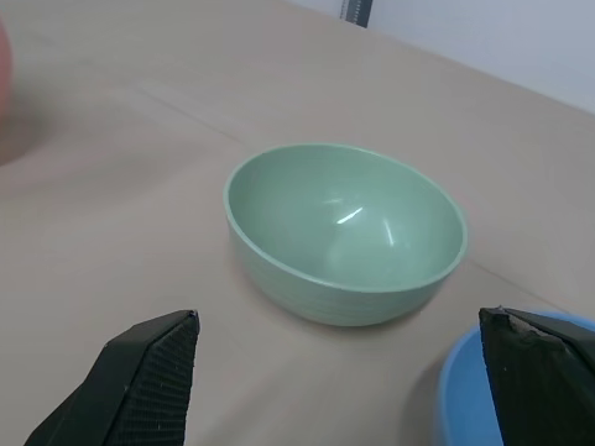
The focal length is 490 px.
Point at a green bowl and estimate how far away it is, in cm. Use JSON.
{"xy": [346, 237], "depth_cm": 30.9}
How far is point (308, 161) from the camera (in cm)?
30.5
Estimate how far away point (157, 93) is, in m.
0.452
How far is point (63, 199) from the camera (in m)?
0.318
